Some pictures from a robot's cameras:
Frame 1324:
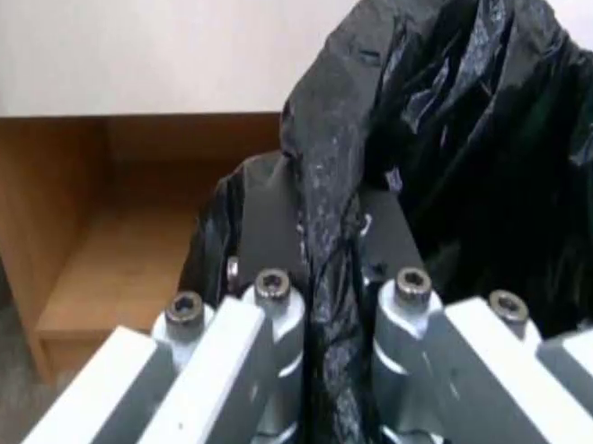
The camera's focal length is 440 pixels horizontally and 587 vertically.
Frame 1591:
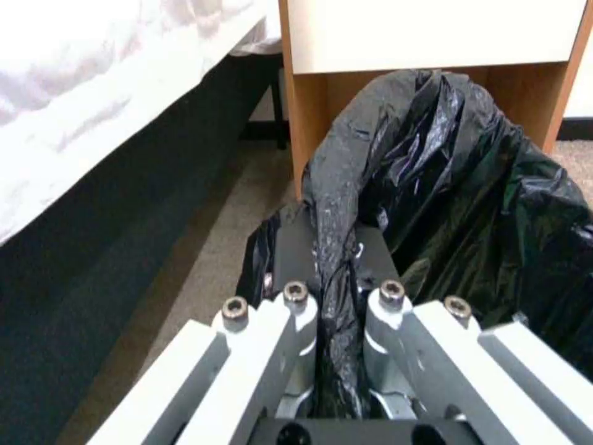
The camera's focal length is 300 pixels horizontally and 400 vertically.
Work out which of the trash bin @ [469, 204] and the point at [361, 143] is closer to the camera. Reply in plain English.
That would be the point at [361, 143].
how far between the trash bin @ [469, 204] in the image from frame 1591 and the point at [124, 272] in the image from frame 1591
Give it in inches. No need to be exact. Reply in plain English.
Roughly 12 inches.
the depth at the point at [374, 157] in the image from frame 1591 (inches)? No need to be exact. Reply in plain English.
Roughly 5 inches.
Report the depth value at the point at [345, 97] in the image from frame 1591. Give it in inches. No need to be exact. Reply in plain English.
Somewhere near 31 inches.
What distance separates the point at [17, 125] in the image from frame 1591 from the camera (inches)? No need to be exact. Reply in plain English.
The camera is 6 inches from the point at [17, 125] in the image from frame 1591.
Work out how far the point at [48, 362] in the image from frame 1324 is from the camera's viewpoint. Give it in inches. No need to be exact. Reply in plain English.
About 21 inches from the camera.
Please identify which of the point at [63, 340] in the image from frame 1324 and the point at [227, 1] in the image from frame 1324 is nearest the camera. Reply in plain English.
The point at [227, 1] in the image from frame 1324 sits closer.
